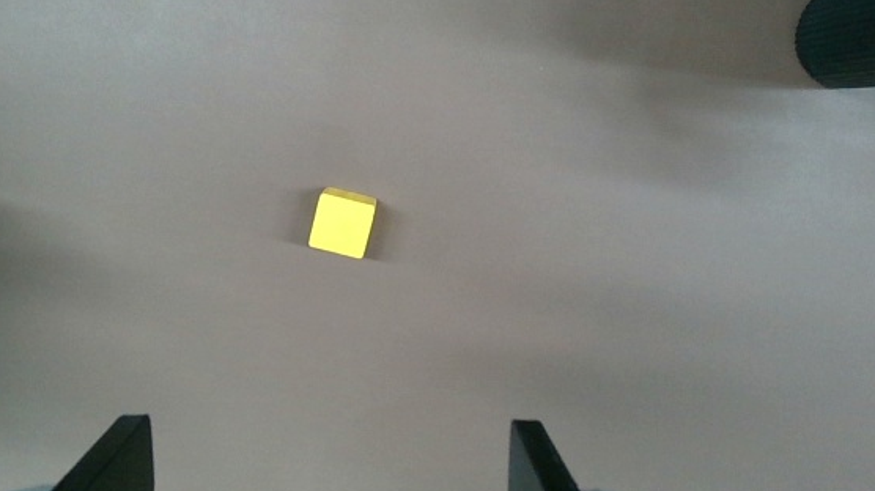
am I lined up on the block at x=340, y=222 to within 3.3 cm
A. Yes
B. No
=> A. Yes
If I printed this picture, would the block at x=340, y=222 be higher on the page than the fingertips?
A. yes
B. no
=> A. yes
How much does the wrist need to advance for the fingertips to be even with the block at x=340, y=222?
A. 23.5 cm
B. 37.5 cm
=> B. 37.5 cm
